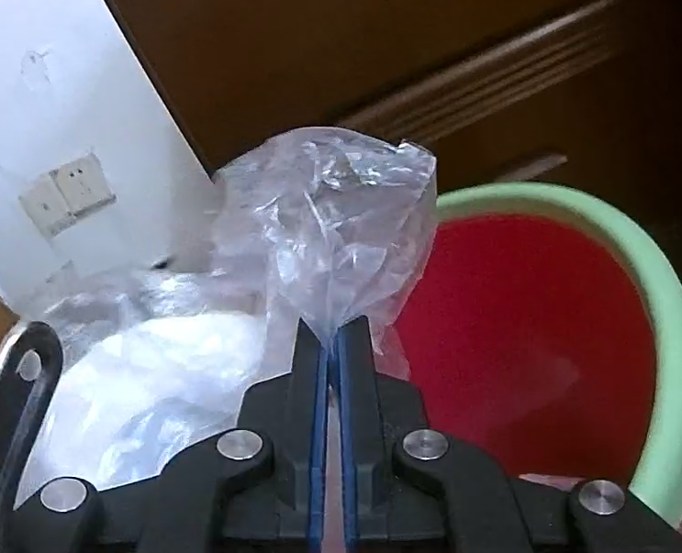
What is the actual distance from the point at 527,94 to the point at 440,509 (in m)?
0.357

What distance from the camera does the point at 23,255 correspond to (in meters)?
0.896

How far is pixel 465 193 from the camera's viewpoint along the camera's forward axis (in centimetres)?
28.3

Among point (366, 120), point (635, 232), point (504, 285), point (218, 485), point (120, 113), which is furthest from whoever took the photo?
point (120, 113)

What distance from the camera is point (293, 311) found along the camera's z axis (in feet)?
0.413

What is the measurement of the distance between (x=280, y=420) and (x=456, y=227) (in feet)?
0.707

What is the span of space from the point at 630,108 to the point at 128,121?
670mm

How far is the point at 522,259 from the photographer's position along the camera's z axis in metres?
0.272

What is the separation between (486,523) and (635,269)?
0.139 meters

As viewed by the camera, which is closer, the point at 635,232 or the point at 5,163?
the point at 635,232

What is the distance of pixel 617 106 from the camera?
0.373 metres

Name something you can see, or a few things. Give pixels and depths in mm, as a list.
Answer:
- bin [676, 306]: 154 mm

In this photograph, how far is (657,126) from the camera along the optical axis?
0.380m

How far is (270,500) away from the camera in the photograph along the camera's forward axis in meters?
0.078

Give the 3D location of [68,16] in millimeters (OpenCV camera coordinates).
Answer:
(-399, -362, 684)

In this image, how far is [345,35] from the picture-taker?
0.353 meters

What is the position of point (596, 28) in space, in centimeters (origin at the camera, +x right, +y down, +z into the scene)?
(18.4, -17.0, 34.4)

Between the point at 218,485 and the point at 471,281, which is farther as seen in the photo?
the point at 471,281
